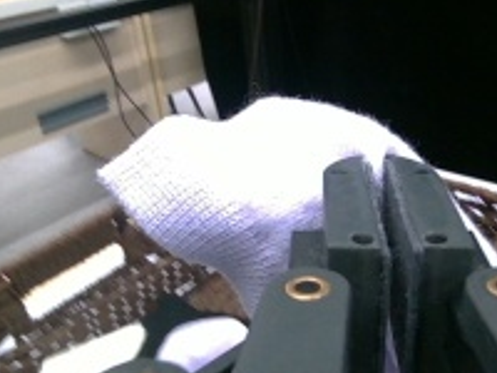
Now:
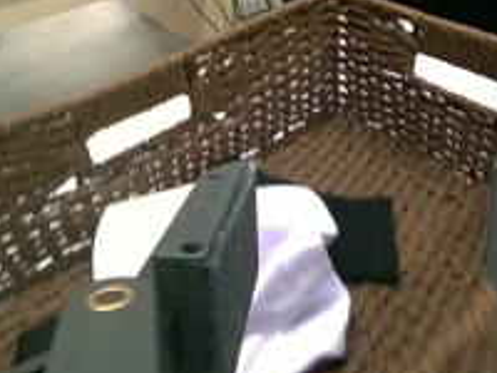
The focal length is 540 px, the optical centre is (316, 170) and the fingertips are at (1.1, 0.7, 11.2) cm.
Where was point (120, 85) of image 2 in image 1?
[54, 244]
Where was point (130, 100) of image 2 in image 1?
[64, 256]
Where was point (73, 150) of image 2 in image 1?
[10, 310]
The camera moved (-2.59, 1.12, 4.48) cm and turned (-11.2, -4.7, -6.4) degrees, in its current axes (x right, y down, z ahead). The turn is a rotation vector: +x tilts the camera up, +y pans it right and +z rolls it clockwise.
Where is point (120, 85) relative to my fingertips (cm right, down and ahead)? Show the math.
Same point in image 1: (54, 244)
Lens distortion: small
Corrected for the turn = (54, 244) rotated by (11.2, 4.7, 6.4) degrees = (107, 111)
Parallax in y = 111 - 85 = 26 px
Pixels from centre = 111 - 170 = -59 px
Depth = (focal length * move down - pixels from centre * move ahead) / parallax = (540 * 1.12 - (-59) * 4.48) / 26 = (604.8 - (-264.32)) / 26 = 869.12 / 26 = 33.4 cm
Right of the camera = (x - centre x) * depth / focal length = (120 - 316) * 33.4 / 540 = -12.1 cm
Down from the camera = (y - centre y) * depth / focal length = (85 - 170) * 33.4 / 540 = -5.3 cm
Offset = (right, down, depth) - fingertips = (-12.1, -5.3, 33.4) - (1.1, 0.7, 11.2) = (-13.2, -6.0, 22.2) cm
If I closed now, would that point be between the fingertips? no
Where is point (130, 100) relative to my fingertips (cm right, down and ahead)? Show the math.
Same point in image 1: (64, 256)
Lens distortion: small
Corrected for the turn = (64, 256) rotated by (11.2, 4.7, 6.4) degrees = (116, 124)
Parallax in y = 124 - 100 = 24 px
Pixels from centre = 124 - 170 = -46 px
Depth = (focal length * move down - pixels from centre * move ahead) / parallax = (540 * 1.12 - (-46) * 4.48) / 24 = (604.8 - (-206.08)) / 24 = 810.88 / 24 = 33.8 cm
Right of the camera = (x - centre x) * depth / focal length = (130 - 316) * 33.8 / 540 = -11.6 cm
Down from the camera = (y - centre y) * depth / focal length = (100 - 170) * 33.8 / 540 = -4.4 cm
Offset = (right, down, depth) - fingertips = (-11.6, -4.4, 33.8) - (1.1, 0.7, 11.2) = (-12.7, -5.1, 22.6) cm
If I closed now, would that point be between the fingertips? no
